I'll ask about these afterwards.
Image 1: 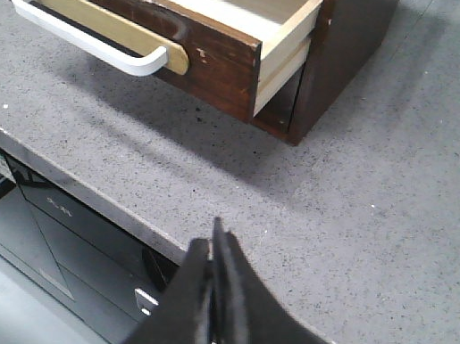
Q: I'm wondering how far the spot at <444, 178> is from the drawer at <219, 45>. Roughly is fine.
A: 12in
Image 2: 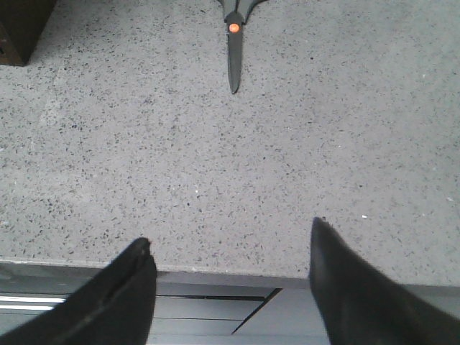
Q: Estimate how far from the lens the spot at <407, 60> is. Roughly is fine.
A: 14in
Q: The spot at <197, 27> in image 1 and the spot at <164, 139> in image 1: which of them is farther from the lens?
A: The spot at <164, 139> in image 1
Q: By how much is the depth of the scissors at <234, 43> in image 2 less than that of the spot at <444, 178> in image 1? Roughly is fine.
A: 5in
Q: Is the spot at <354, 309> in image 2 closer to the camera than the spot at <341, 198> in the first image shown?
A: Yes
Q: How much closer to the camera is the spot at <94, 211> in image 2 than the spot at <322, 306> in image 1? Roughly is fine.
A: 5in
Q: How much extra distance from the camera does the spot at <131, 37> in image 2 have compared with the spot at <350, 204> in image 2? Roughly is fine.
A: 3in
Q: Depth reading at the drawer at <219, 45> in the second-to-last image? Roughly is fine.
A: 12in
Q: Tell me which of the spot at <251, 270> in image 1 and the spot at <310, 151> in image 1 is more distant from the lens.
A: The spot at <310, 151> in image 1
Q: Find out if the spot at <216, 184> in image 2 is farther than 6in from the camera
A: Yes
